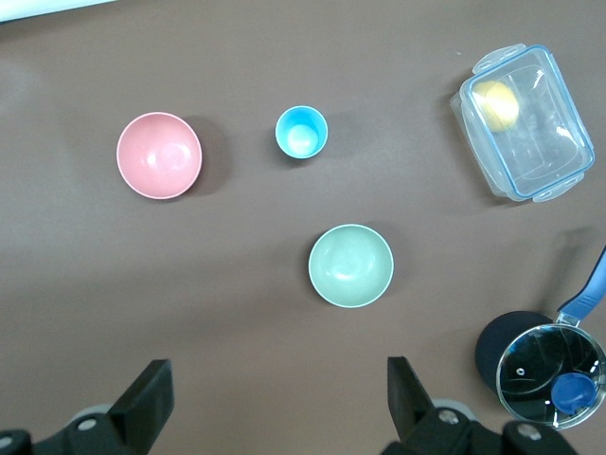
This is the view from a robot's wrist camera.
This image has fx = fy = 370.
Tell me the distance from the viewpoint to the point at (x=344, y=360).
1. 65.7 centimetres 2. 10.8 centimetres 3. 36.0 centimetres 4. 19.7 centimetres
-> 1
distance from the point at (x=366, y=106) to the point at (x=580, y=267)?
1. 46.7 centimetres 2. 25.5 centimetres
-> 1
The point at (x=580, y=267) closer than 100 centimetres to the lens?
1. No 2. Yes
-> 2
